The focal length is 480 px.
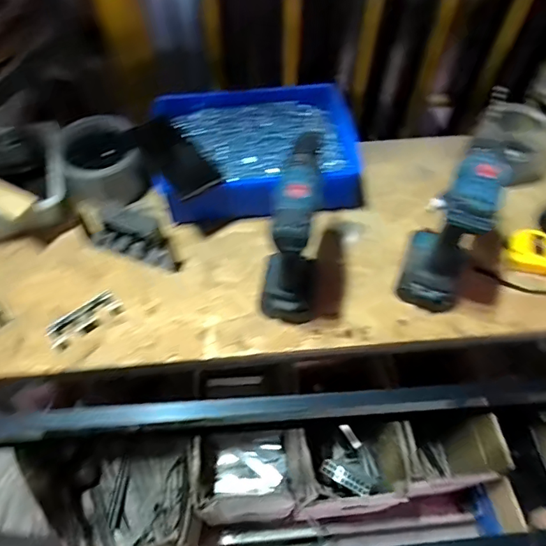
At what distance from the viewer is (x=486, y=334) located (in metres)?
0.66

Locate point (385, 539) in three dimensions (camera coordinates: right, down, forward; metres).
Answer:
(0.286, 0.678, 1.235)

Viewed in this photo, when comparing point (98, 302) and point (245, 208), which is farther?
point (245, 208)

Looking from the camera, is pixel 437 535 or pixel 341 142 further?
pixel 437 535

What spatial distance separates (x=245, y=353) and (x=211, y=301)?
9.1 centimetres

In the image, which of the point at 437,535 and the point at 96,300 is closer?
the point at 96,300

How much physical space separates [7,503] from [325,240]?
3.231ft

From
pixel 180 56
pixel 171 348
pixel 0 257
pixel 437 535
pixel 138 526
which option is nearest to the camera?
pixel 171 348

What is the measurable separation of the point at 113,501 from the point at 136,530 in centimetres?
8.2

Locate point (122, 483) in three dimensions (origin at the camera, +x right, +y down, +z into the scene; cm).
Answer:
(-33.4, 46.8, 107.4)

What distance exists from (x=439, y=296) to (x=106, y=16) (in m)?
0.69

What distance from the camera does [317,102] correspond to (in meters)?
0.79

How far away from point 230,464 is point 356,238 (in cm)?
64.1

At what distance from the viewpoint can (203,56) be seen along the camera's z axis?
0.94 metres

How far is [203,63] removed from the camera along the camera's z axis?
0.95 m

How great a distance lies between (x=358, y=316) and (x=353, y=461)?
2.110 ft

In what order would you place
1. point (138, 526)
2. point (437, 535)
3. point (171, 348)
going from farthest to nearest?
point (437, 535), point (138, 526), point (171, 348)

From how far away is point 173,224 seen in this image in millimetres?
719

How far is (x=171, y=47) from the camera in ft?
2.96

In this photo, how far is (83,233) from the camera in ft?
2.32

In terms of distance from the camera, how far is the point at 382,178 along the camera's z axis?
87.7 cm

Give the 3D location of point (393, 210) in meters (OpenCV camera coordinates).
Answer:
(0.196, -0.102, 0.791)

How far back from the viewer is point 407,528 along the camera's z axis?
123.2 centimetres
